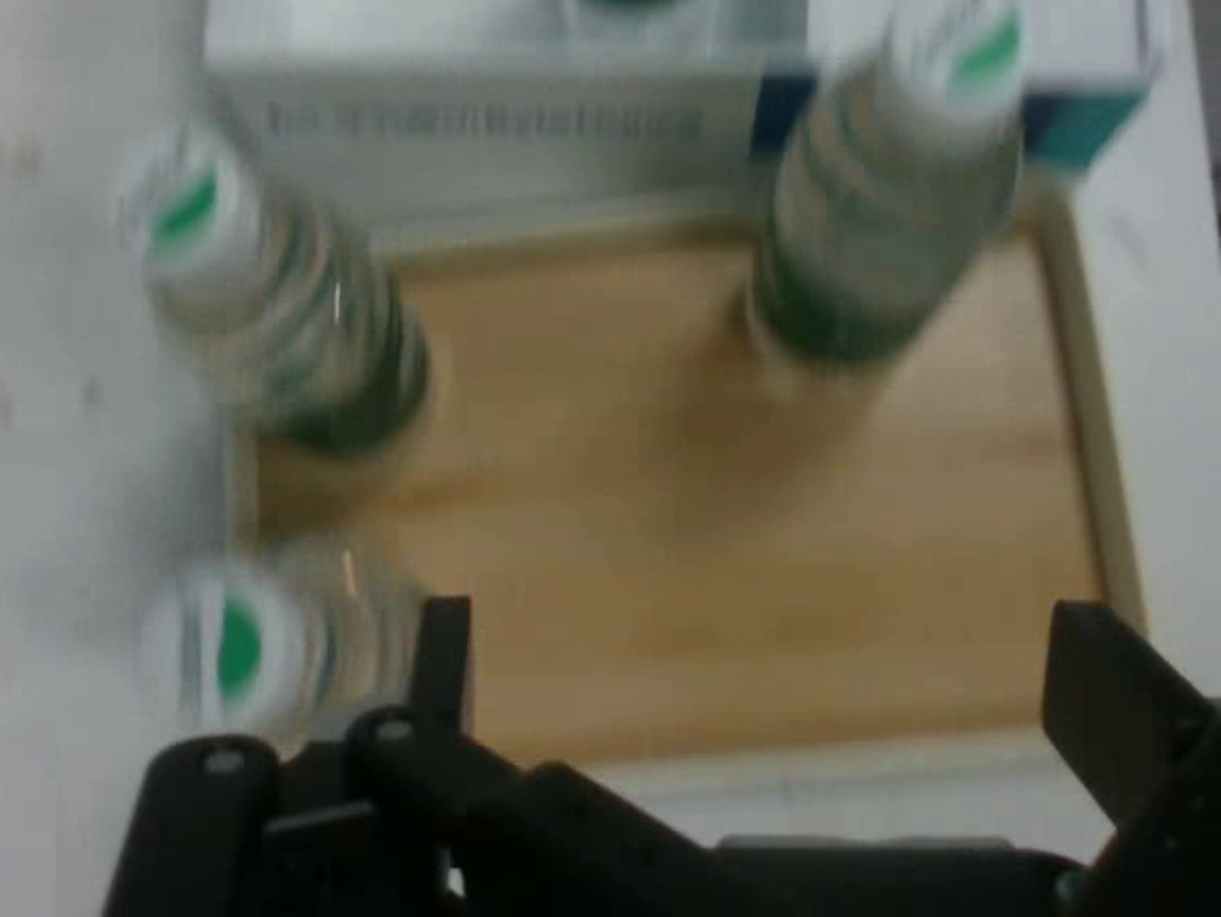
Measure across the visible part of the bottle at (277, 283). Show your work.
True size ≈ 5.4 cm
Endpoints: (184, 354), (348, 229)
Size in pixels = √((348 − 184)² + (354 − 229)²) = 206 px
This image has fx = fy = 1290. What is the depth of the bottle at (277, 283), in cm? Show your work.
Distance = focal length × true size ÷ size in pixels = 1290 × 5.4 ÷ 206 = 33.8 cm
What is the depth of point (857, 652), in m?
0.429
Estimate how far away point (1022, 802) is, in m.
0.418
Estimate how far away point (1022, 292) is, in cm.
45.2
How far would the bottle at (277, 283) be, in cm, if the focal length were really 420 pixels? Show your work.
Distance = focal length × true size ÷ size in pixels = 420 × 5.4 ÷ 206 = 11.0 cm
